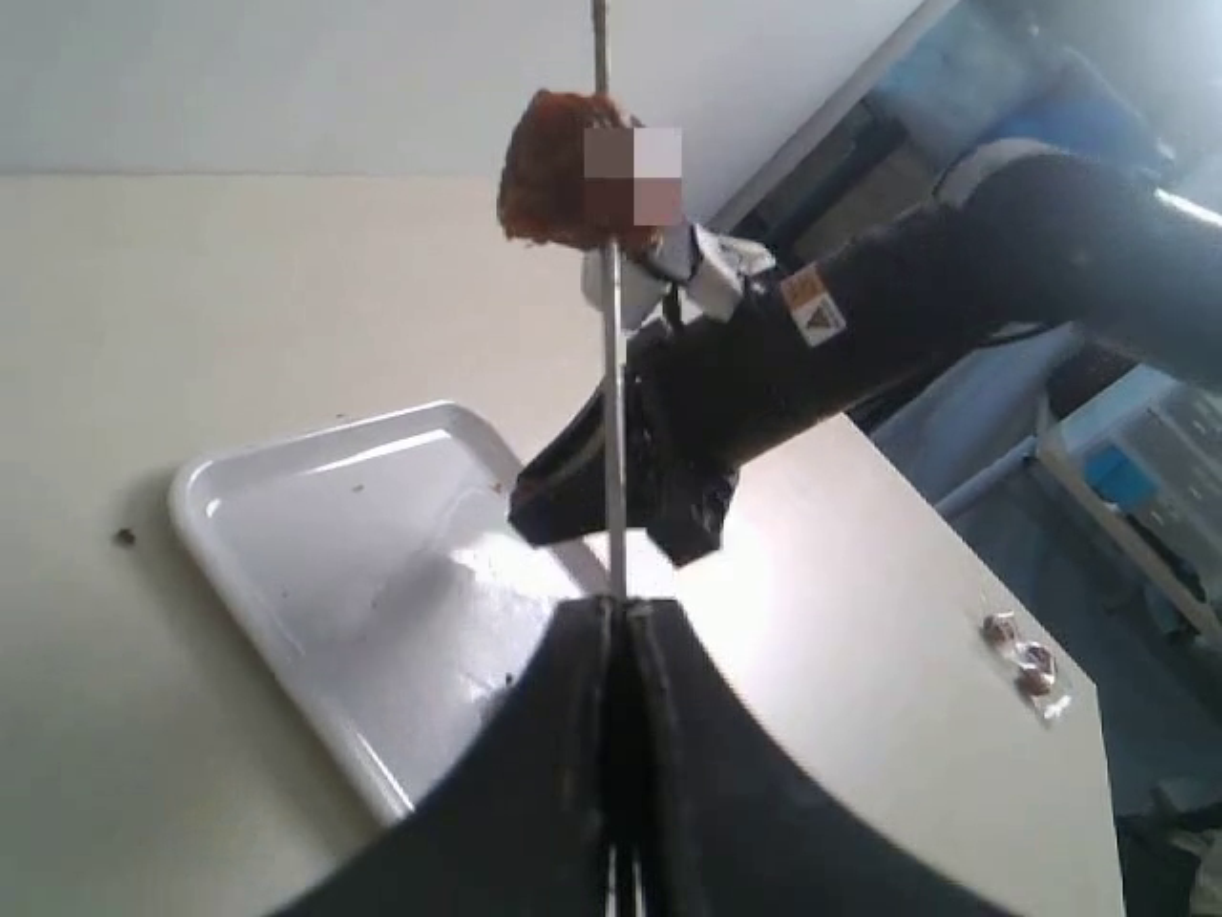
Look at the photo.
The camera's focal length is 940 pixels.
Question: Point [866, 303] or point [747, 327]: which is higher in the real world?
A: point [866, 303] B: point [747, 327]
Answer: A

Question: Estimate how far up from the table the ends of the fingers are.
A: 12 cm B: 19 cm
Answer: B

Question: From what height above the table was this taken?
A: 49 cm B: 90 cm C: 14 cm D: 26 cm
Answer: D

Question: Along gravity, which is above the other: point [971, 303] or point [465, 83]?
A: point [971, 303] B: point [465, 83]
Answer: A

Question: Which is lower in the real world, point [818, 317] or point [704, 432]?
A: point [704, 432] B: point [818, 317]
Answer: A

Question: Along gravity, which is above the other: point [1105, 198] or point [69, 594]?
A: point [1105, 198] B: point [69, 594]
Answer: A

